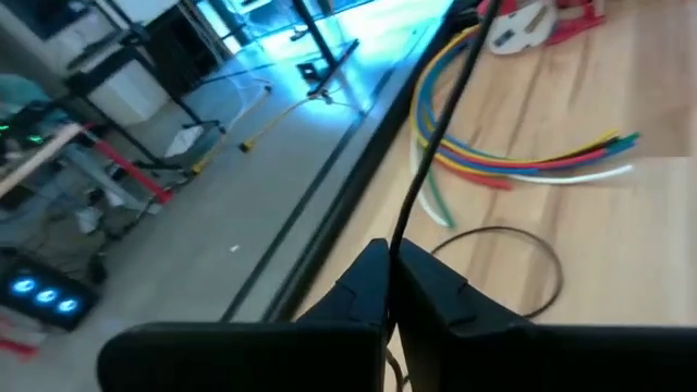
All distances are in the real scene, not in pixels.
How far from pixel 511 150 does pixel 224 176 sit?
8.015ft

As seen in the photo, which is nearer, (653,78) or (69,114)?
(653,78)

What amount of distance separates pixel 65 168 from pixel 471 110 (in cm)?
315.1

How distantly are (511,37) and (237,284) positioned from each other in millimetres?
1574

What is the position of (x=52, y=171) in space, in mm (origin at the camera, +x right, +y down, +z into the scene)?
(-2152, -200, 2507)

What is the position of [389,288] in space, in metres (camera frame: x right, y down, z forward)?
(0.008, 0.019, 0.076)

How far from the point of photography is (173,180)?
114.81 inches

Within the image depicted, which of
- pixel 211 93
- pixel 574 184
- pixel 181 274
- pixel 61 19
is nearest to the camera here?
pixel 574 184

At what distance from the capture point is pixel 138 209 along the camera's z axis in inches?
111.01

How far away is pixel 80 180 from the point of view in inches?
105.99

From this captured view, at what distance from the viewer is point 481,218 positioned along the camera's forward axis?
1.011ft

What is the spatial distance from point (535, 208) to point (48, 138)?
2.958m

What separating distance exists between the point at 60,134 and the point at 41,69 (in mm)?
689

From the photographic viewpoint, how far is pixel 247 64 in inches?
160.62

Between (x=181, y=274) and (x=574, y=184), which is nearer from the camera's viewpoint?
(x=574, y=184)

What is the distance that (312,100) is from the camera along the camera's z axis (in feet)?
8.990

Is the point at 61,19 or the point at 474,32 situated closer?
the point at 474,32

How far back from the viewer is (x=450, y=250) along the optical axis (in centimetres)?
30.2

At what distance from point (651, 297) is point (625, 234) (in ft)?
0.156

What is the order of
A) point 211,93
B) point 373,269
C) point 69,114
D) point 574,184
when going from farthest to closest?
point 211,93
point 69,114
point 574,184
point 373,269

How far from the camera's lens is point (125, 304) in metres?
2.000

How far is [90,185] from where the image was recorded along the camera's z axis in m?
2.781

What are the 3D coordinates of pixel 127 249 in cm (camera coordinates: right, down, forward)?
(-158.4, 35.9, 247.4)
